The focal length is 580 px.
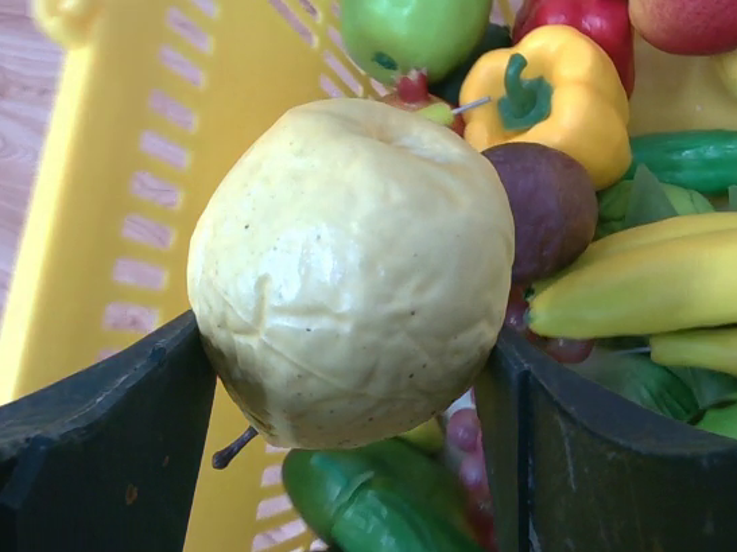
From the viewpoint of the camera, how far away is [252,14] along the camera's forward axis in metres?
0.248

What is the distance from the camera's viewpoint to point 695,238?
19.8cm

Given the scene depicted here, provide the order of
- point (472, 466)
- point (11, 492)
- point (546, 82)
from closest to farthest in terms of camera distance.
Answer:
point (11, 492) → point (472, 466) → point (546, 82)

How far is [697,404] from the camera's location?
24.2cm

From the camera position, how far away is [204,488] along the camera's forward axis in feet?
0.762

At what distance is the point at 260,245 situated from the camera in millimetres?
106

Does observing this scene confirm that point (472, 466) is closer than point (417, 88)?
Yes

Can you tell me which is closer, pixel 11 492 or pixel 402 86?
pixel 11 492

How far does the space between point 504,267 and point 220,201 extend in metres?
0.059

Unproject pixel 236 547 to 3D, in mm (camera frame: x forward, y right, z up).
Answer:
(251, -57, -116)

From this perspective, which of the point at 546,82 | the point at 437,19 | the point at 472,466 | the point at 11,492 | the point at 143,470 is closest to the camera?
the point at 11,492

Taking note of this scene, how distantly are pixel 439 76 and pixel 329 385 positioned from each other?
223 millimetres

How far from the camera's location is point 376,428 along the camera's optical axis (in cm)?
11.8

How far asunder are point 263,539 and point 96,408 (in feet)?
0.688

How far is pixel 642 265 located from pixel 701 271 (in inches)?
0.72

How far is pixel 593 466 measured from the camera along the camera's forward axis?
0.067 m

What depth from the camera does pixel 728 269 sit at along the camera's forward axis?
0.189 metres

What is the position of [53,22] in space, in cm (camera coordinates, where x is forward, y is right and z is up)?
(17.9, -10.0, 8.1)

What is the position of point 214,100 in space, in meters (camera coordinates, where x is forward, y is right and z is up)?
(0.231, -0.062, 0.071)

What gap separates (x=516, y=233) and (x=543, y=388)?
0.124m

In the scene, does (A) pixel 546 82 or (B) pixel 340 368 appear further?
(A) pixel 546 82

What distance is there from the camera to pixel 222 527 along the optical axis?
9.58 inches

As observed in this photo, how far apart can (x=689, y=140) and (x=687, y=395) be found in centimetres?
13.4
